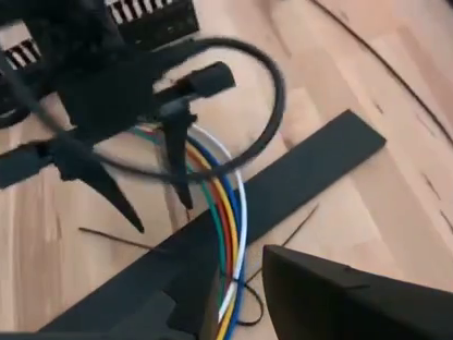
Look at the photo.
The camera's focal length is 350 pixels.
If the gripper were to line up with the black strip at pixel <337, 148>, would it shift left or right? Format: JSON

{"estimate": "right"}

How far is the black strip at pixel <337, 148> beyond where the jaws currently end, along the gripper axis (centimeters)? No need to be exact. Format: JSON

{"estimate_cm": 24}

